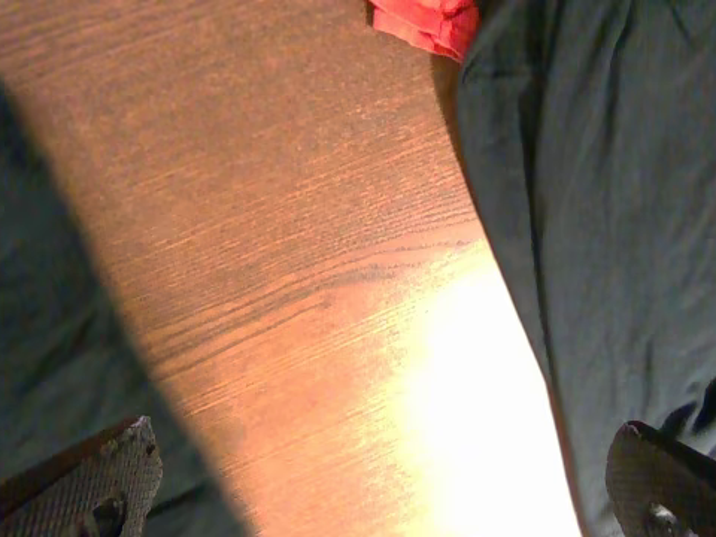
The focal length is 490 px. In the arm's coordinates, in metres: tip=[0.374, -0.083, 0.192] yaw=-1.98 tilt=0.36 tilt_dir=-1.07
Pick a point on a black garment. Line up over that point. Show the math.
Black garment: pixel (689, 333)
Spot straight below the gripper: (306, 277)
Gap right in the image ≈ 0.264 m
Gap up in the image ≈ -0.046 m
Image right, in the arm's axes = (cos(yaw), sin(yaw)) = (cos(-1.98), sin(-1.98)) = (-0.398, -0.917)
Image up, in the arm's axes = (-sin(yaw), cos(yaw)) = (0.917, -0.398)
Move = gap right * image right + gap up * image up = 0.264 * (-0.398, -0.917) + (-0.046) * (0.917, -0.398) = (-0.147, -0.224) m
Goal = tip + move = (0.374, -0.083) + (-0.147, -0.224) = (0.227, -0.307) m
Length of the move = sqrt((-0.147)^2 + (-0.224)^2) = 0.268 m
Lined up to begin with (within 0.02 m)? 0.268 >= 0.02, so no
